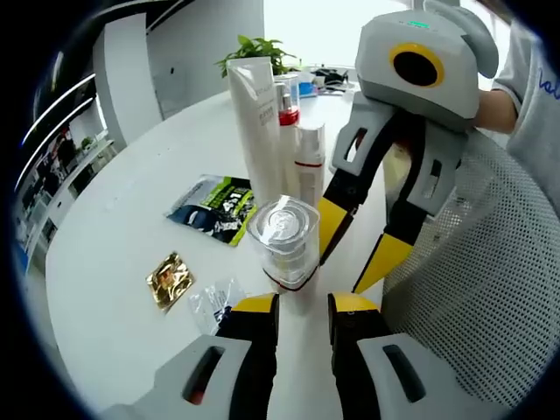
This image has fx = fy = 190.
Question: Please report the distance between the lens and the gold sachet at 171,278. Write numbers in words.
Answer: seven inches

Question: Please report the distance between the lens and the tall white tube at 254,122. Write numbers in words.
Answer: four inches

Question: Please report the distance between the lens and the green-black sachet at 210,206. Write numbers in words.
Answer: ten inches

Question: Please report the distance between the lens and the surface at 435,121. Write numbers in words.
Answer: three inches

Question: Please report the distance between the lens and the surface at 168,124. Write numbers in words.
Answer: twenty-seven inches

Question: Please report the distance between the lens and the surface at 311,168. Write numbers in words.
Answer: seven inches

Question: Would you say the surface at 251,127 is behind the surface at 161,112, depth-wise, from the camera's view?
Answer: no

